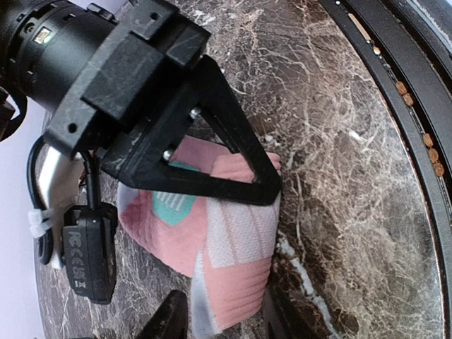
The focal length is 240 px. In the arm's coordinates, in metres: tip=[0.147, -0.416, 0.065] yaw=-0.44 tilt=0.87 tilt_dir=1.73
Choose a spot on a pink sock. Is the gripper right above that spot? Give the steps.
Pink sock: at (217, 241)
Going straight down, the gripper lands at: (258, 284)
Gap right in the picture ~ -0.016 m
Gap up in the picture ~ 0.025 m
Picture right, in the arm's axes = (cos(yaw), sin(yaw)) = (cos(-0.44), sin(-0.44)) = (0.905, -0.426)
Picture up, in the arm's axes = (-sin(yaw), cos(yaw)) = (0.426, 0.905)
Move = gap right * picture right + gap up * picture up = -0.016 * (0.905, -0.426) + 0.025 * (0.426, 0.905) = (-0.004, 0.029) m
New position = tip + move = (0.147, -0.416) + (-0.004, 0.029) = (0.143, -0.387) m
Length of the move = sqrt((-0.004)**2 + 0.029**2) = 0.029 m
Lined up (within 0.02 m)? 0.029 >= 0.02, so no
